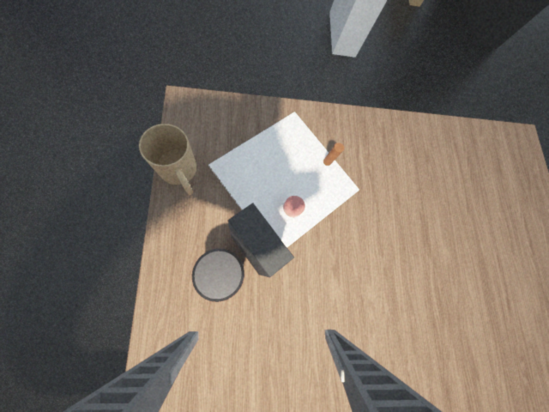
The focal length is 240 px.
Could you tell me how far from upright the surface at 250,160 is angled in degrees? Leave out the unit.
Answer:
90
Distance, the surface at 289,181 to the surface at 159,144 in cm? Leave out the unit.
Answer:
24
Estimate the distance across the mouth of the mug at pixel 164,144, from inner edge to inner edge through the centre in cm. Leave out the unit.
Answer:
7
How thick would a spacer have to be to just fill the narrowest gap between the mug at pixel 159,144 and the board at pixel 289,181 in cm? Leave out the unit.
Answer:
2
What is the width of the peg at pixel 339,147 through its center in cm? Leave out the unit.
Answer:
2
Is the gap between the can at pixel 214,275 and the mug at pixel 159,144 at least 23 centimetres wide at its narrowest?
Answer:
No
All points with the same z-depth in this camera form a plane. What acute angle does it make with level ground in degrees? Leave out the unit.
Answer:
17
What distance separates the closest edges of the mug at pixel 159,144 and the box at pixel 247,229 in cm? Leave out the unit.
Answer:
9
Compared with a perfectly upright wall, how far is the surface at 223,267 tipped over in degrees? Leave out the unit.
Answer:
90
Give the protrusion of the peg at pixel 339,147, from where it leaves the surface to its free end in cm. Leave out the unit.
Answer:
6
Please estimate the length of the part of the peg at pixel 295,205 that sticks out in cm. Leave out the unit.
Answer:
2
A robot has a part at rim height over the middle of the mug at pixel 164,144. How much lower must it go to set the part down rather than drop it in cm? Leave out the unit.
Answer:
8
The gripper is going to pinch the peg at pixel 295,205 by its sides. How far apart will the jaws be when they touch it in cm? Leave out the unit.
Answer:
4
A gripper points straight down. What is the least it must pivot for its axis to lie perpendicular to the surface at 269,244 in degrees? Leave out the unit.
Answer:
0
